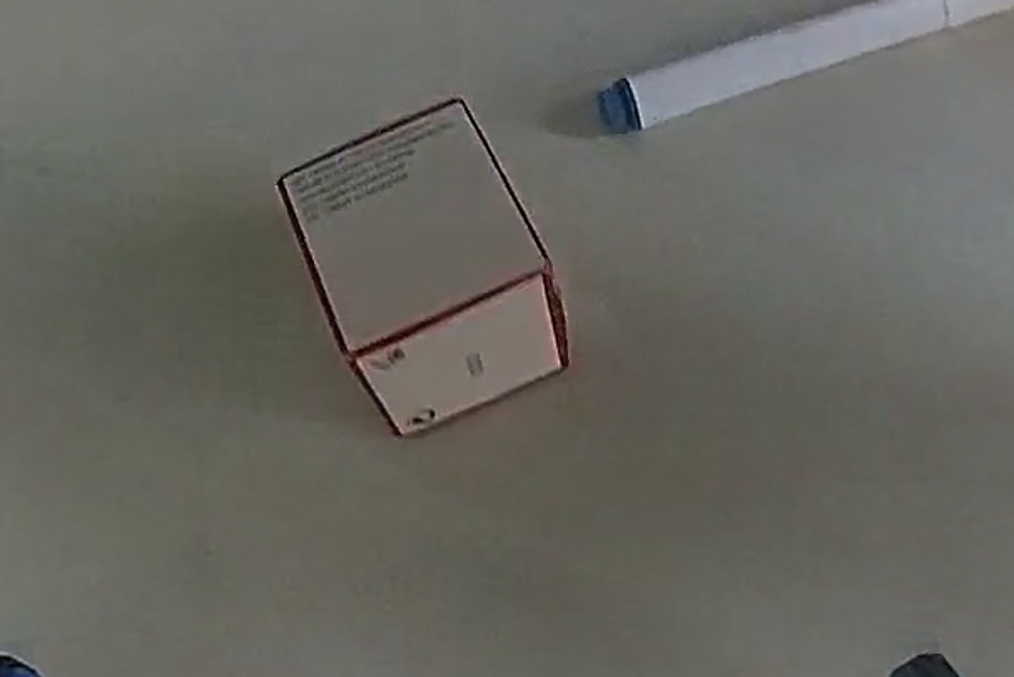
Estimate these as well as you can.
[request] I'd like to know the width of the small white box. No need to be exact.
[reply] 37 mm
